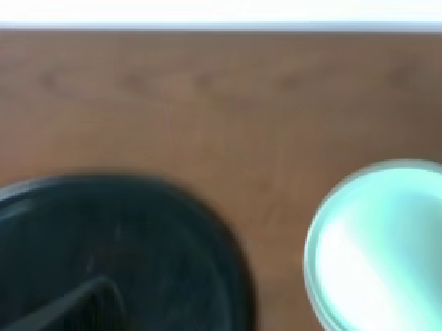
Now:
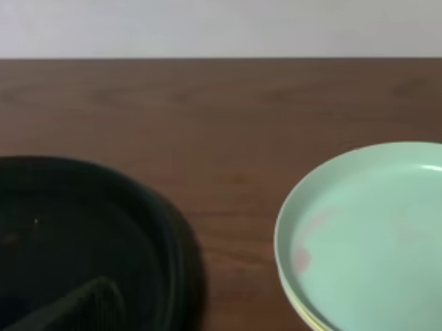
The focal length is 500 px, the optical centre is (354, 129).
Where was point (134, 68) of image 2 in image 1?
[152, 40]
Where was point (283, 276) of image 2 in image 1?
[311, 293]
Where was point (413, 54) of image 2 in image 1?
[410, 25]
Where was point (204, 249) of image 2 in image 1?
[250, 256]
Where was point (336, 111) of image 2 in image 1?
[341, 101]
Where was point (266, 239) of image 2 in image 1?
[295, 250]
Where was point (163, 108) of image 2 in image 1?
[189, 96]
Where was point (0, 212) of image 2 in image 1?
[85, 223]
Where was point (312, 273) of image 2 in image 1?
[331, 283]
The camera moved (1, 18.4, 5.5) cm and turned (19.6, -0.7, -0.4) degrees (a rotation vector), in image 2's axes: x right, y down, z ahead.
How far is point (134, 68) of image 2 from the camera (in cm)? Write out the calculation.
Match in image 1: (152, 40)
Lens distortion: small
With the camera's turn undone = (152, 40) rotated by (-19.6, 0.7, 0.4) degrees = (160, 211)
Disparity in y = 211 − 68 = 143 px
Pixels from centre = 211 − 129 = 82 px
Depth = (focal length × move down − pixels from centre × move ahead) / disparity = (500 × 18.4 − 82 × 5.5) / 143 = (9200 − 451) / 143 = 8749 / 143 = 61.2 cm
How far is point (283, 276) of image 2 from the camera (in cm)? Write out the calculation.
Match in image 1: (311, 293)
Lens distortion: small
With the camera's turn undone = (311, 293) rotated by (-19.6, 0.7, 0.4) degrees = (307, 516)
Disparity in y = 516 − 276 = 240 px
Pixels from centre = 516 − 129 = 387 px
Depth = (focal length × move down − pixels from centre × move ahead) / disparity = (500 × 18.4 − 387 × 5.5) / 240 = (9200 − 2128.5) / 240 = 7071.5 / 240 = 29.5 cm
